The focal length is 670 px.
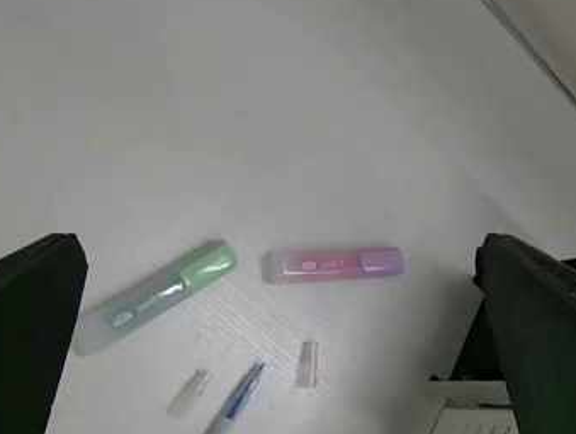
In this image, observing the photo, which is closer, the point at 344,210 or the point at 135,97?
the point at 135,97

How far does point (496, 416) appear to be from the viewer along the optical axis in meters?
0.46

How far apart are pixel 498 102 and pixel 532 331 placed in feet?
1.88

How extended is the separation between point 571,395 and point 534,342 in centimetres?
1.7

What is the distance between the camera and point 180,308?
1.510 feet

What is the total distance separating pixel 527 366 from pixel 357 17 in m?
0.51

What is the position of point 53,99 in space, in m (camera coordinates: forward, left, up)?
(0.445, 0.157, 0.079)

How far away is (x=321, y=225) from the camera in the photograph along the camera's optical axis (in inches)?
20.67

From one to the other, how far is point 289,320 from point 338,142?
15.3cm

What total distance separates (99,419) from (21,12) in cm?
27.1

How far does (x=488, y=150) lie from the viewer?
0.63 meters

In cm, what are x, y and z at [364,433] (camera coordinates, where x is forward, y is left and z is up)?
(50.7, -5.8, -16.1)

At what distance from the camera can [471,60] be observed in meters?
0.64

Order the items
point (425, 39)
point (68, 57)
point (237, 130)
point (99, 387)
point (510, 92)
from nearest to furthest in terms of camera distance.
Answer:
point (99, 387)
point (68, 57)
point (237, 130)
point (425, 39)
point (510, 92)

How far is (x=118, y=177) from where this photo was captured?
17.95 inches

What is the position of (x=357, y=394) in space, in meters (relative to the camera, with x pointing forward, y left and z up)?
(0.512, -0.053, -0.133)

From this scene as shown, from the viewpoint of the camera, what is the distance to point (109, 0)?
1.562ft

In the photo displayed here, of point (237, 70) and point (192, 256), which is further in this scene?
point (237, 70)

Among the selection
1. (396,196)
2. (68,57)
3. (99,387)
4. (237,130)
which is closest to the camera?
(99,387)

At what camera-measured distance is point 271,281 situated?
495 millimetres

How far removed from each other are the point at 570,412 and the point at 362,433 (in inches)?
16.72

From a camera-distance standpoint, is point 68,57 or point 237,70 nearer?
point 68,57

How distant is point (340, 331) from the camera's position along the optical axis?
0.52 metres
